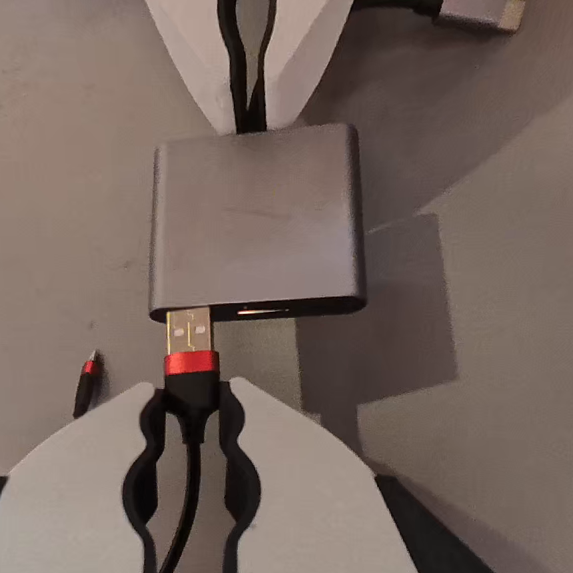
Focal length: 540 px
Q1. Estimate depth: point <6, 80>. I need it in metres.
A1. approx. 0.332 metres

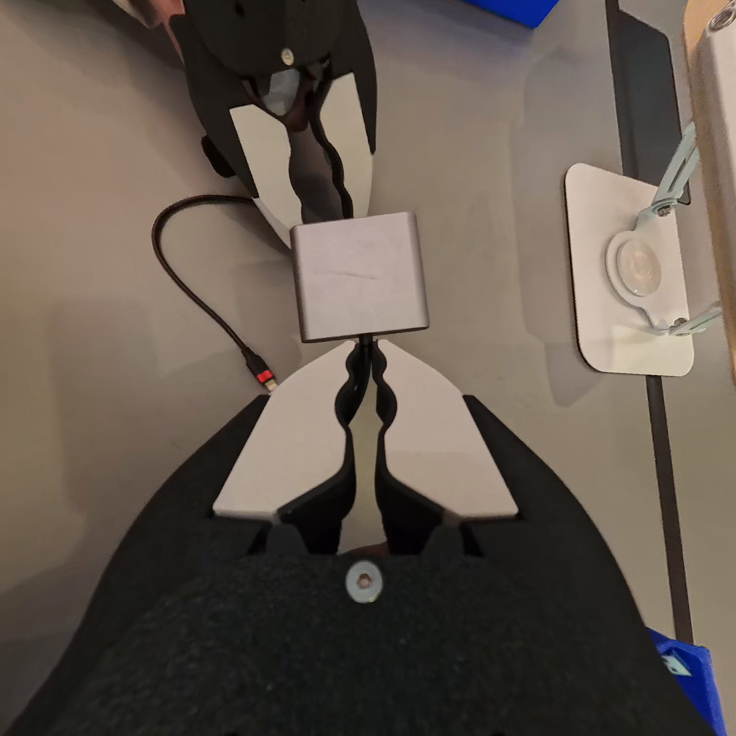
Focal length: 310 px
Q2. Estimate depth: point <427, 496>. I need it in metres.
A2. approx. 0.066 metres

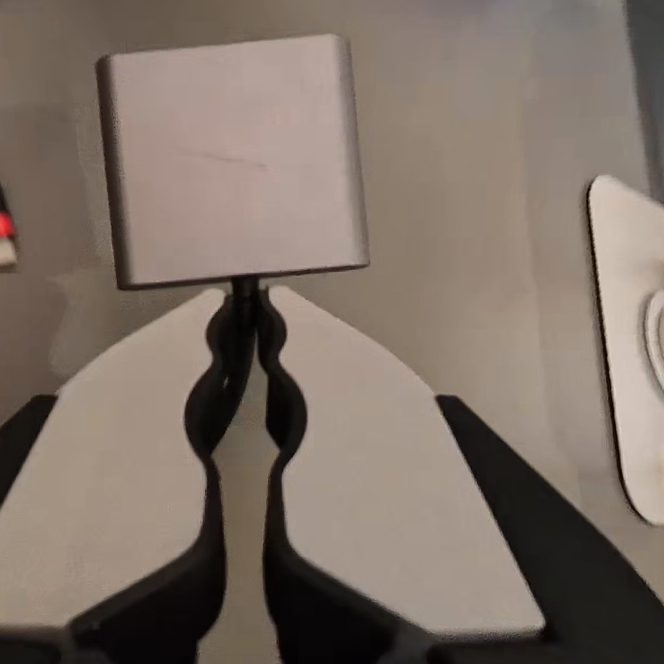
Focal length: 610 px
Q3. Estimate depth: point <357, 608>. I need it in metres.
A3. approx. 0.066 metres

